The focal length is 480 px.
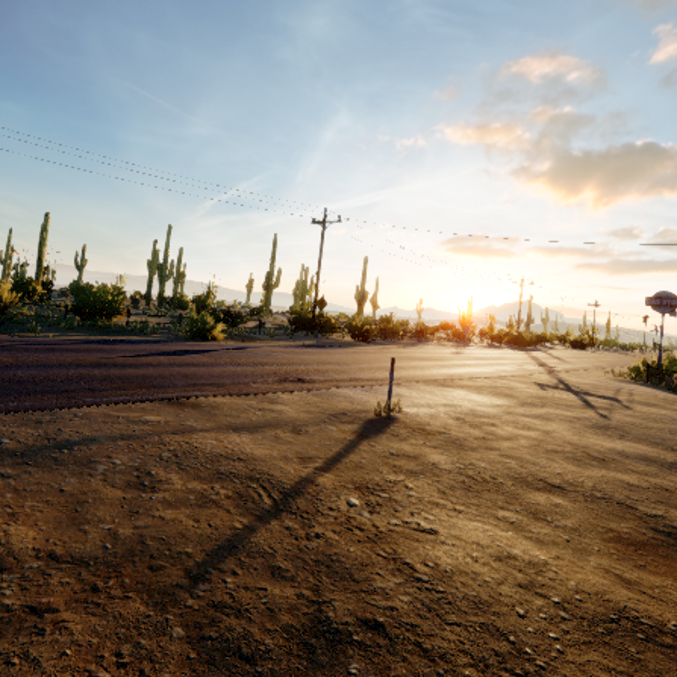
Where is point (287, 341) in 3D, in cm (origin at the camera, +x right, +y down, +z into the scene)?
(-280, 13, 2511)

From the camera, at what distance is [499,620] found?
3733 millimetres

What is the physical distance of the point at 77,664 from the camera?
2.51 meters

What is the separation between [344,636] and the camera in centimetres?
318

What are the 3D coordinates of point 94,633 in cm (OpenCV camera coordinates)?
(-138, 164, 275)

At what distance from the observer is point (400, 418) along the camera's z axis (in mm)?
9481

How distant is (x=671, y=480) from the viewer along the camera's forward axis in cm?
853

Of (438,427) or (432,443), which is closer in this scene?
(432,443)

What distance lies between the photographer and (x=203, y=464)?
18.1 ft

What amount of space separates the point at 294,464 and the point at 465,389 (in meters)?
9.92

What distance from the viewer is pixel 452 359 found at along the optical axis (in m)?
25.3

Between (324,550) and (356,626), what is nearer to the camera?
(356,626)

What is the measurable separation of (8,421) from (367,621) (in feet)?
16.6

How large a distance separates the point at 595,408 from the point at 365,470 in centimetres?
1118

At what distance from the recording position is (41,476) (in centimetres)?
448

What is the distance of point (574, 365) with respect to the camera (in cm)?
3261

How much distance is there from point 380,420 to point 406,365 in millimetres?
10163

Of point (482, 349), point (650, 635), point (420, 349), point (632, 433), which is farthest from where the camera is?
point (482, 349)

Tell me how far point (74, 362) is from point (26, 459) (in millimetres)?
6155

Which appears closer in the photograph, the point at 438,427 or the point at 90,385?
the point at 90,385

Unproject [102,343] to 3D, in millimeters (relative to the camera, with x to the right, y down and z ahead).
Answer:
(-7490, 162, 14585)

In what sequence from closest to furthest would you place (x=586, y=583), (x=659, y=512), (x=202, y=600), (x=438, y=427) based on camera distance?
(x=202, y=600) < (x=586, y=583) < (x=659, y=512) < (x=438, y=427)

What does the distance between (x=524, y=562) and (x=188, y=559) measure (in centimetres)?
288
